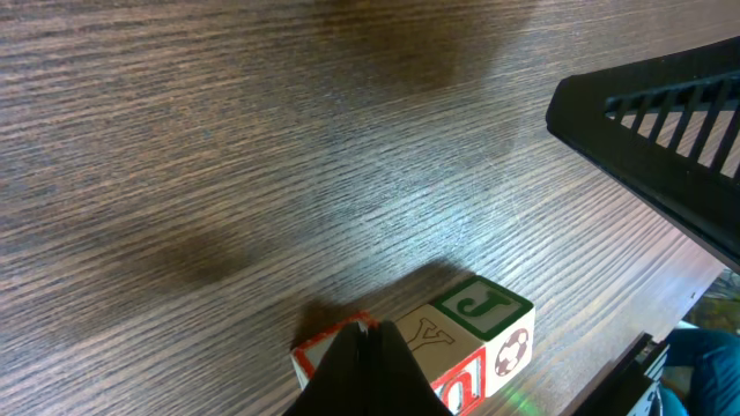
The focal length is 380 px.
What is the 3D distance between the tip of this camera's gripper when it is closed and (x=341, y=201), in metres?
0.04

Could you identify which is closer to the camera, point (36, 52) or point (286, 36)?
point (36, 52)

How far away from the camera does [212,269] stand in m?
0.10

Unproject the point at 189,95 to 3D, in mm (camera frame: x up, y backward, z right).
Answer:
(26, -84, -41)

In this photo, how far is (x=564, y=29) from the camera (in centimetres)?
15.4

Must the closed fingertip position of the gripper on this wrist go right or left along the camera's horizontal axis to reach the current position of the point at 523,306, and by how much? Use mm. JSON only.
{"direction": "right", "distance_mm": 60}

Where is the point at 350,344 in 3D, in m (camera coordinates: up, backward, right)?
(-0.028, -0.079, -0.004)

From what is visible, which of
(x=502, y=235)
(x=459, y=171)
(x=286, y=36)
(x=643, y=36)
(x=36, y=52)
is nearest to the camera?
(x=36, y=52)

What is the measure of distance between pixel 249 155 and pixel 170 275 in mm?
36

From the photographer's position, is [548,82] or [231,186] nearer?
[231,186]

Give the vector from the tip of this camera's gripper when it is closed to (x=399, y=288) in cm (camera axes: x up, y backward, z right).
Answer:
(0.4, -4.6, 1.2)

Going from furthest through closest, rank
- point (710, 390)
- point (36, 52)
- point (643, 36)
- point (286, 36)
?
1. point (710, 390)
2. point (643, 36)
3. point (286, 36)
4. point (36, 52)

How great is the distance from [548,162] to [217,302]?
15.2cm

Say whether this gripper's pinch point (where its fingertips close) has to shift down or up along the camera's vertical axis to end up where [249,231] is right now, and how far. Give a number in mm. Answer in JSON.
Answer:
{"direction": "up", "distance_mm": 28}

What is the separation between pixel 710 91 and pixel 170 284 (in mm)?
148

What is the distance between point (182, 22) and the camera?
0.259 feet

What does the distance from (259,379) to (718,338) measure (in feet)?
5.76

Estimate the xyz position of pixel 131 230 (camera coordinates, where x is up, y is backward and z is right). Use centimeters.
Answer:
(-0.5, -8.5, -5.5)

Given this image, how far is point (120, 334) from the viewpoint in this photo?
0.296 ft

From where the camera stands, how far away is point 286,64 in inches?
3.70

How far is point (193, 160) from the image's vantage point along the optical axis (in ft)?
0.29

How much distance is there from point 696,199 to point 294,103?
0.10 m

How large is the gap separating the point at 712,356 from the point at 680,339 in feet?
0.33

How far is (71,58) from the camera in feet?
0.23

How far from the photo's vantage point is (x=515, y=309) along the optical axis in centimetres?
14.5

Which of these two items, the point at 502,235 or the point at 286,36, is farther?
the point at 502,235

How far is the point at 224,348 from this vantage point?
0.11m
